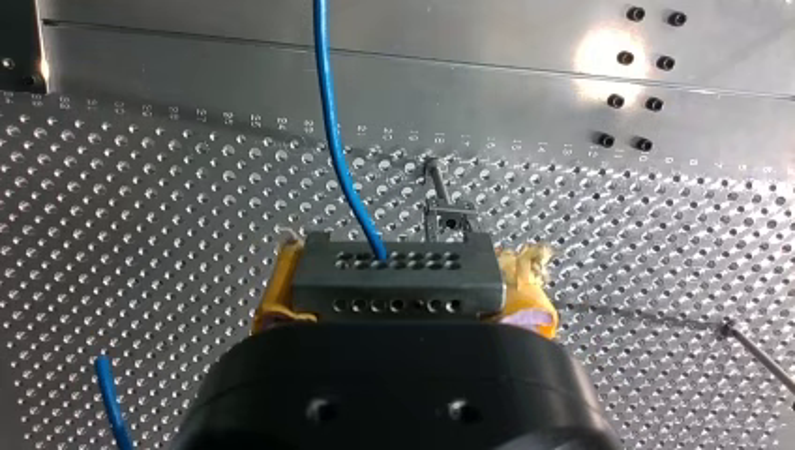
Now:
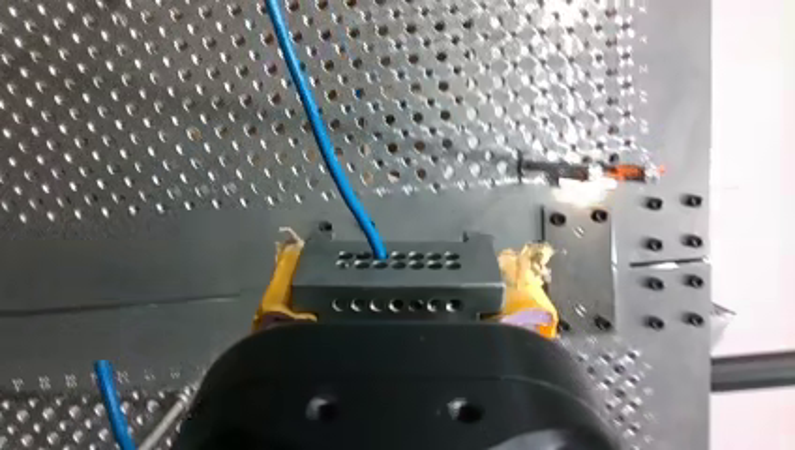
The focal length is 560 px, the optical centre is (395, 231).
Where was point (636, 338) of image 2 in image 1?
out of view
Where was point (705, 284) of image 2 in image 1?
out of view
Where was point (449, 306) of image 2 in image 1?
moved
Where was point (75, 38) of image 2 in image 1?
out of view
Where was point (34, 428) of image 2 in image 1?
[290, 173]
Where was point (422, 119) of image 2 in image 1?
out of view
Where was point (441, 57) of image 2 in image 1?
out of view
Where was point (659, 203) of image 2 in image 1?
out of view
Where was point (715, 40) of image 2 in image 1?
out of view
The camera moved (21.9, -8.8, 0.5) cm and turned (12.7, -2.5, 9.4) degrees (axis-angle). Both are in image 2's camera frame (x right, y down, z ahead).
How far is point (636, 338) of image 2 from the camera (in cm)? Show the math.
Same point in image 1: out of view, so can't triangulate
Depth by eye: about 43.2 cm
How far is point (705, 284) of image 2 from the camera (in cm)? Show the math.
Same point in image 1: out of view, so can't triangulate
Depth by eye: about 42.4 cm
